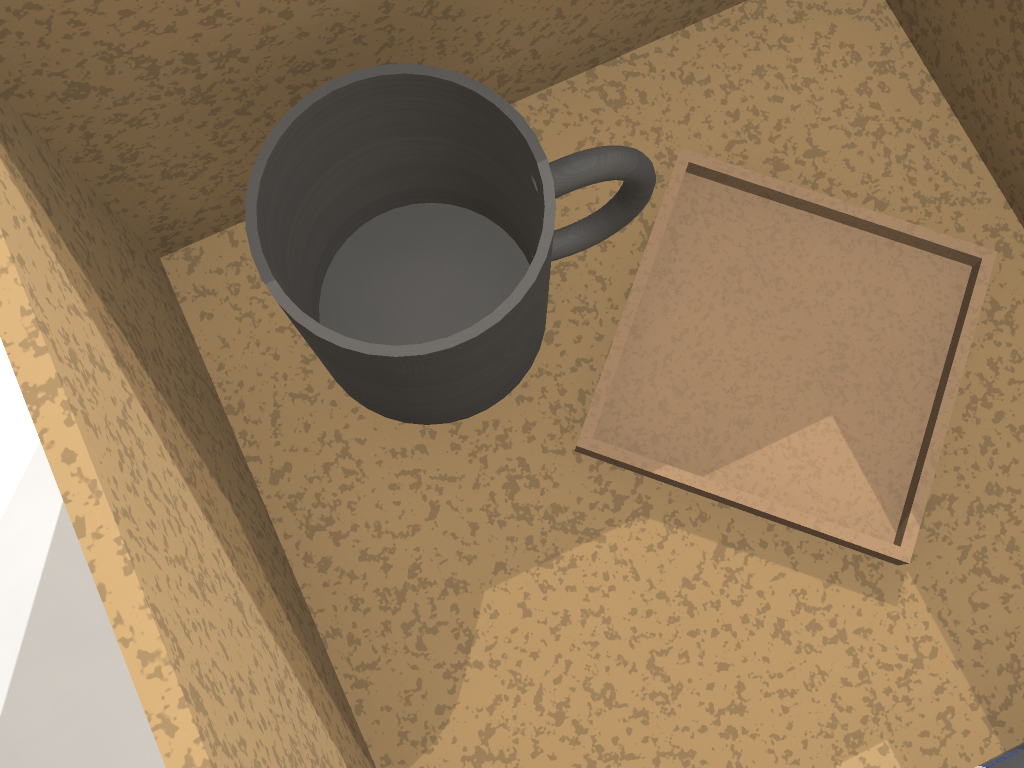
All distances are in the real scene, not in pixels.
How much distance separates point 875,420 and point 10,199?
0.910ft

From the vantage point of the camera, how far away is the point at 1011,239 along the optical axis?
0.398 metres

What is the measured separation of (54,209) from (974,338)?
0.985ft

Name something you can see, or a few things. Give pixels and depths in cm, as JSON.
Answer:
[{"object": "mug", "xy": [422, 235], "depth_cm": 39.5}]

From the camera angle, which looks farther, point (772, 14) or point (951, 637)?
point (772, 14)

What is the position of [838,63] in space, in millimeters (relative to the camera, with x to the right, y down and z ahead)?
(121, -119, 413)

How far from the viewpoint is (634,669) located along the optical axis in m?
0.367

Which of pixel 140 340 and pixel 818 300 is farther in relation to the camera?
pixel 818 300

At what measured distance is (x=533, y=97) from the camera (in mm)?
411

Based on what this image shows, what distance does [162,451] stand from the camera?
0.894 feet

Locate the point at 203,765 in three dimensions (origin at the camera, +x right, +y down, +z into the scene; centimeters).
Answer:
(-5.6, 6.9, 20.2)

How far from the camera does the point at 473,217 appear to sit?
0.397m

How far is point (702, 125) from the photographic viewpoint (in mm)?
408

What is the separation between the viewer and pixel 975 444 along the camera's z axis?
0.382 metres

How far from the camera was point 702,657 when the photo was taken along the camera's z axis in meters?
0.367

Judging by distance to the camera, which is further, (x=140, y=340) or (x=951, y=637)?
(x=951, y=637)

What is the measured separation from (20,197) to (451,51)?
0.154m

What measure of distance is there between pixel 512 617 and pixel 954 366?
0.563 feet
